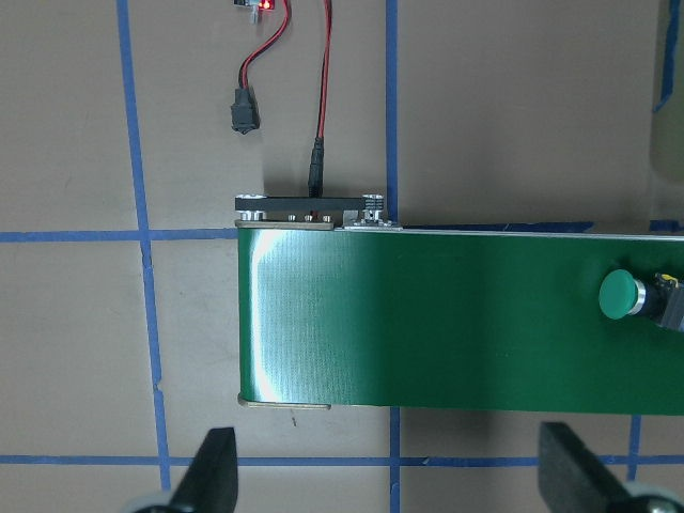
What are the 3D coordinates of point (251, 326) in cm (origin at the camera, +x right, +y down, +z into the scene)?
(-7.8, 5.7, 41.6)

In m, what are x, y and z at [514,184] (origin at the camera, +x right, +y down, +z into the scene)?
(0.157, -0.069, 0.459)

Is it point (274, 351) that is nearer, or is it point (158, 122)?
point (274, 351)

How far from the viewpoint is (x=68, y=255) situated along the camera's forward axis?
19.16 inches

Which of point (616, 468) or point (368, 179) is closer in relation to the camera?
point (368, 179)

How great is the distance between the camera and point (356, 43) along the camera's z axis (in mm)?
443

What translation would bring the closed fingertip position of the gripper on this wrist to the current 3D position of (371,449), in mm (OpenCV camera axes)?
(15, 139, 350)

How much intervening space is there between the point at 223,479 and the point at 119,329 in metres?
0.42

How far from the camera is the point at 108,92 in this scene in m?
0.46

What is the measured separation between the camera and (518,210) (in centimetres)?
46.3

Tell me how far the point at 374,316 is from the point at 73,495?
1.307 feet

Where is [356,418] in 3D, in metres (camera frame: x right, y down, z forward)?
(0.012, 0.163, 0.505)

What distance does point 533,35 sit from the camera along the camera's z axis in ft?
1.44

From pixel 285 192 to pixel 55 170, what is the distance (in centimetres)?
22.2

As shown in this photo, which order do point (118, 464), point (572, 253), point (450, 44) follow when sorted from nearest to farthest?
point (572, 253), point (450, 44), point (118, 464)

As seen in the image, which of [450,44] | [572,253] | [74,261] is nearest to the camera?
[572,253]

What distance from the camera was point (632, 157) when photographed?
45.1 centimetres

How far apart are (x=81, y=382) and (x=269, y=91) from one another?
0.35 metres

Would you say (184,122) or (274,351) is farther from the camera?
(184,122)

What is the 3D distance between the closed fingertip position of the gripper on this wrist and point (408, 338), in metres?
0.25

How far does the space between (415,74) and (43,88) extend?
34.5 cm

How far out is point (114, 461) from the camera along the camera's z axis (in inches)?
20.61

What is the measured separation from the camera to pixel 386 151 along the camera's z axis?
458mm

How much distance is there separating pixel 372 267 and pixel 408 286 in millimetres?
34

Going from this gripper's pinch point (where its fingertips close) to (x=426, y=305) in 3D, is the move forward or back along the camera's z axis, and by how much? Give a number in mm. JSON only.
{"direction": "forward", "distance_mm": 246}

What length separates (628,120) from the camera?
1.463 feet

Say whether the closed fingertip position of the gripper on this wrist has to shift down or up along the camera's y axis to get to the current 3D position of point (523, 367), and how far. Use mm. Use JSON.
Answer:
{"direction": "down", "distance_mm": 33}
